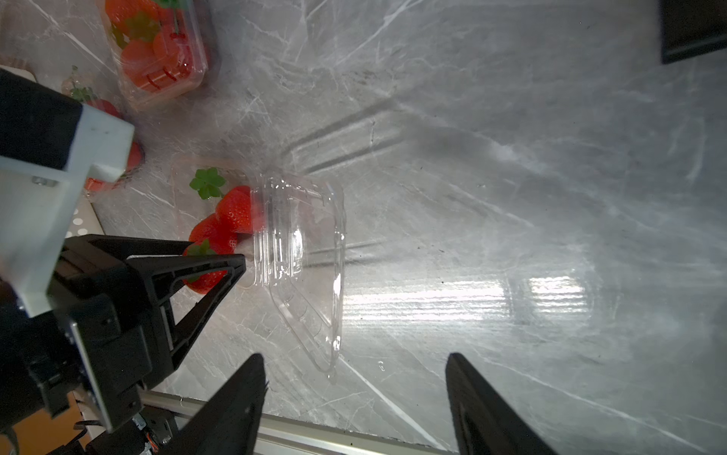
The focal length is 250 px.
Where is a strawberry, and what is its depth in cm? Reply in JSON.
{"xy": [233, 211], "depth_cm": 21.6}
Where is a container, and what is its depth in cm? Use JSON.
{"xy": [294, 248], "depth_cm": 22.9}
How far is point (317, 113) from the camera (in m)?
0.194
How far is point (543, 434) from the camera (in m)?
0.171
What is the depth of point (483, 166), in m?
0.155
